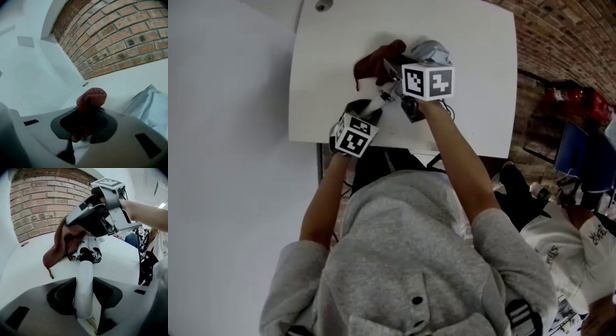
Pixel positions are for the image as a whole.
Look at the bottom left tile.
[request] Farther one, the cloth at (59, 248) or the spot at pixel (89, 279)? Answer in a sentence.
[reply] As for the cloth at (59, 248) and the spot at pixel (89, 279), the farther away is the cloth at (59, 248).
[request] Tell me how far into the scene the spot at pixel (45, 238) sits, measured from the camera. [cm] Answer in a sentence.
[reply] Measured from the camera, the spot at pixel (45, 238) is 29.8cm away.
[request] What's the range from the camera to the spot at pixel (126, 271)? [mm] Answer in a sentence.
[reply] From where the picture was taken, the spot at pixel (126, 271) is about 146mm away.
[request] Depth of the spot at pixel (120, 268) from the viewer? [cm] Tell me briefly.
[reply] The spot at pixel (120, 268) sits 15.7cm from the camera.
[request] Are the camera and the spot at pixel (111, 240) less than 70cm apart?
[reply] Yes
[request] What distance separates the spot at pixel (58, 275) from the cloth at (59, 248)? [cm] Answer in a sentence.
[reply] The Euclidean distance from the spot at pixel (58, 275) to the cloth at (59, 248) measures 8.4cm.
